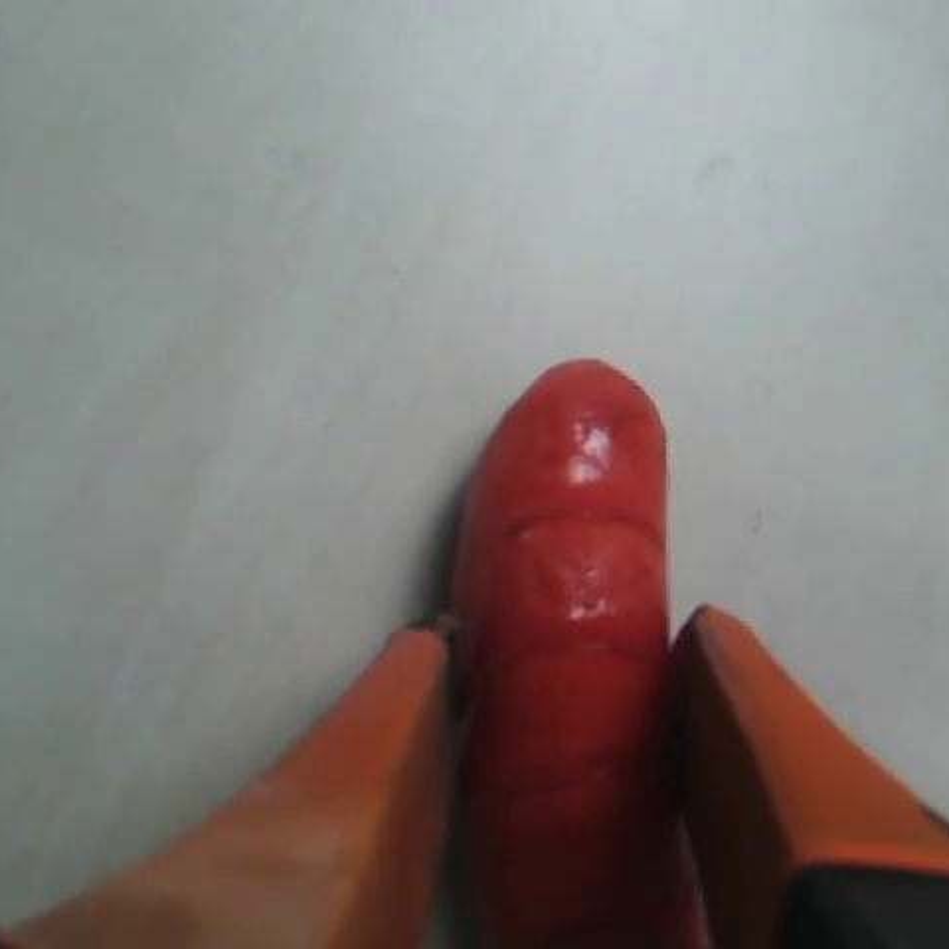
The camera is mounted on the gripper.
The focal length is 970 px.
Q1. Tell the distance of the fingers tips to the dark-red sausage at (560, 594). (Unit: inches)
A1. About 0.8 in

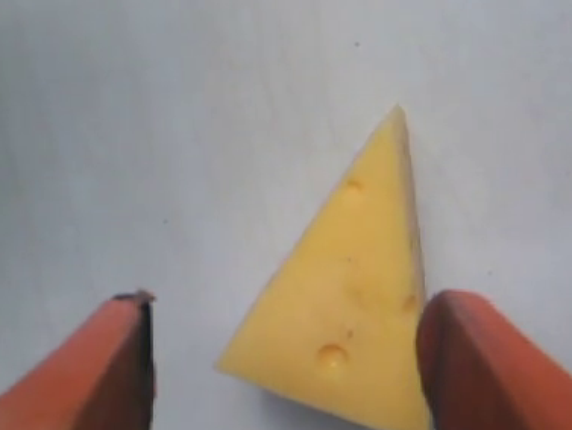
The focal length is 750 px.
Q2. Tell the distance of the fingers tips to the cheese at (348, 287). (Unit: inches)
A2. About 1.6 in

